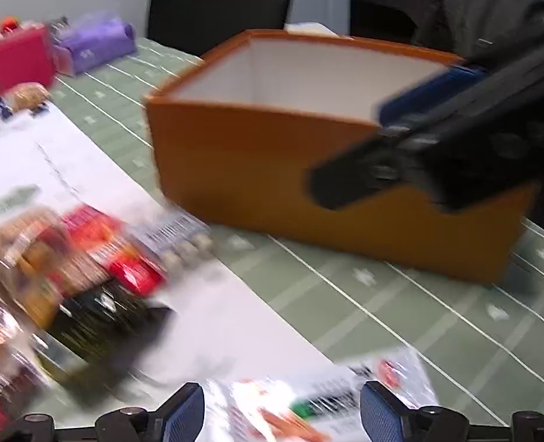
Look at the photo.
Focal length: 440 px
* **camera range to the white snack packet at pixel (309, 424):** 0.224 m
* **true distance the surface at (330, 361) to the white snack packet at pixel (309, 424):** 0.053 m
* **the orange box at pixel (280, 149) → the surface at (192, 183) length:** 0.091 m
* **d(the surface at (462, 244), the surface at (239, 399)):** 0.191 m
